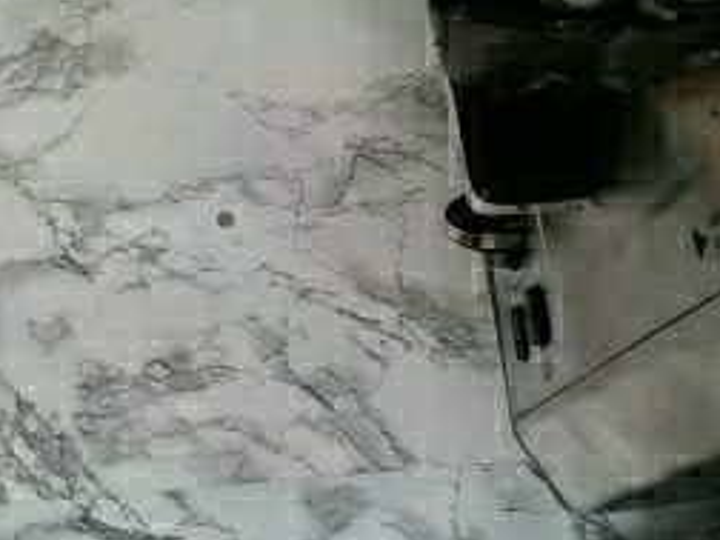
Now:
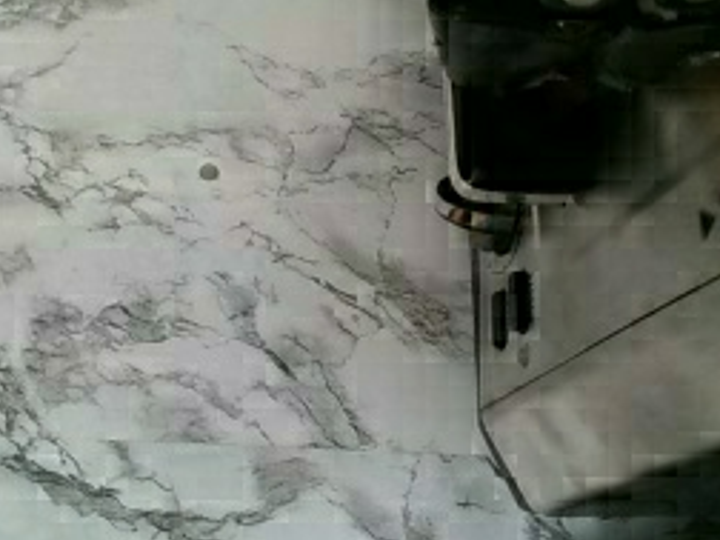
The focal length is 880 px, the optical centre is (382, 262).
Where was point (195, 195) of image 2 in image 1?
[216, 244]
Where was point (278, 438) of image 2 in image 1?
[324, 468]
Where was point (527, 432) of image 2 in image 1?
[559, 440]
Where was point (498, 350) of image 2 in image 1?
[522, 362]
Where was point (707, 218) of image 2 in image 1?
[700, 238]
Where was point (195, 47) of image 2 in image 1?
[197, 99]
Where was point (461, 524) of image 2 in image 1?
[508, 529]
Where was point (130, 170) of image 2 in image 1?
[151, 227]
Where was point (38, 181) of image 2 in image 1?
[66, 250]
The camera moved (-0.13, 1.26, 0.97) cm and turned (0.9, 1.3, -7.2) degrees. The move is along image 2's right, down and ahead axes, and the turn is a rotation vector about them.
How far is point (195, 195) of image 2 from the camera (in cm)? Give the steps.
Match in image 1: (216, 244)
Lens distortion: small
With the camera's turn undone = (216, 244) rotated by (-0.9, -1.3, 7.2) degrees = (198, 236)
Shift in y = 236 - 195 = 41 px
Pixels from centre = 236 - 262 = -26 px
Depth = (focal length × move down - pixels from centre × move ahead) / shift = (880 × 1.26 - (-26) × 0.97) / 41 = (1108.8 - (-25.22)) / 41 = 1134.02 / 41 = 27.7 cm
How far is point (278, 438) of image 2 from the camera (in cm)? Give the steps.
Match in image 1: (324, 468)
Lens distortion: small
With the camera's turn undone = (324, 468) rotated by (-0.9, -1.3, 7.2) degrees = (277, 473)
Shift in y = 473 - 438 = 35 px
Pixels from centre = 473 - 262 = 211 px
Depth = (focal length × move down - pixels from centre × move ahead) / shift = (880 × 1.26 - 211 × 0.97) / 35 = (1108.8 - 204.67) / 35 = 904.13 / 35 = 25.8 cm
